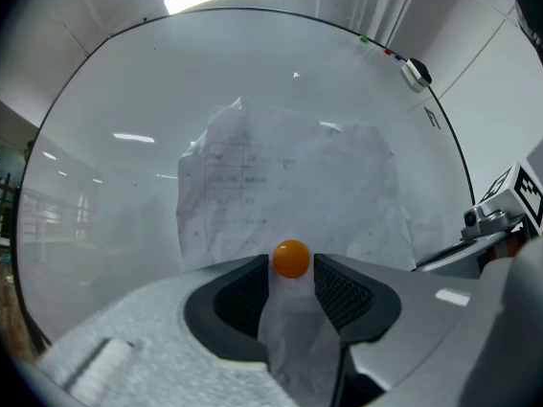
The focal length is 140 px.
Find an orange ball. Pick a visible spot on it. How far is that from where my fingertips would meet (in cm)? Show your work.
Where the fingertips would meet: pixel (301, 252), depth ~ 11.0 cm
Orange ball: pixel (292, 259), depth ~ 10.4 cm
Forward = object depth - fingertip depth = 10.4 - 11.0 = -0.6 cm
Right of the fingertips ~ -0.8 cm
Down from the fingertips ~ 0.3 cm
Total distance = sqrt(forward**2 + right**2 + down**2) = sqrt((-0.6)**2 + (-0.8)**2 + 0.3**2) = 1.0 cm
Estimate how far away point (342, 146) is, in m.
0.138
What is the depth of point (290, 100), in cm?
16.3
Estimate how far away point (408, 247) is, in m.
0.118
